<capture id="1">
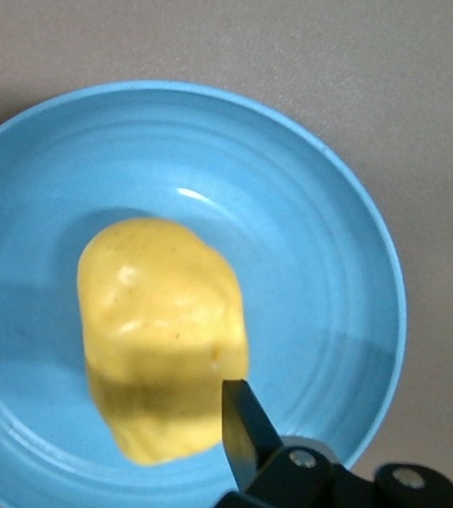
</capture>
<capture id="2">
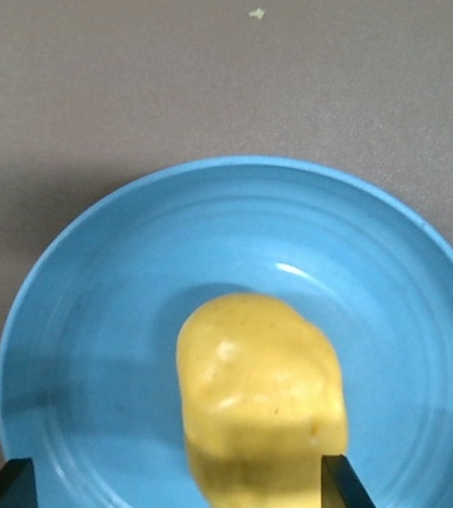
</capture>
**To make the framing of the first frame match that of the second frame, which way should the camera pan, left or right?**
Left.

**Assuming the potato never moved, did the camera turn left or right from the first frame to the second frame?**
Left.

